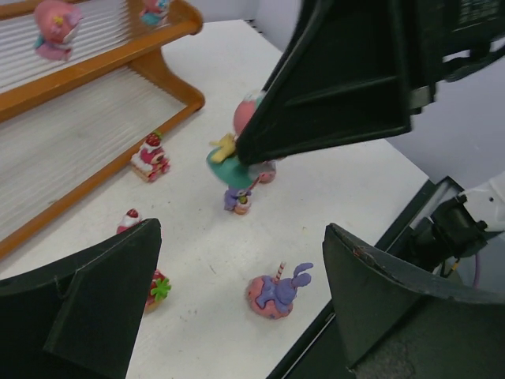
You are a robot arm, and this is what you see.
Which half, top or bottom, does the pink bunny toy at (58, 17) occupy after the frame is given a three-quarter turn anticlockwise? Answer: top
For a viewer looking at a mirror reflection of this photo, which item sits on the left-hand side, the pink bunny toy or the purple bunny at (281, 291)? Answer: the purple bunny
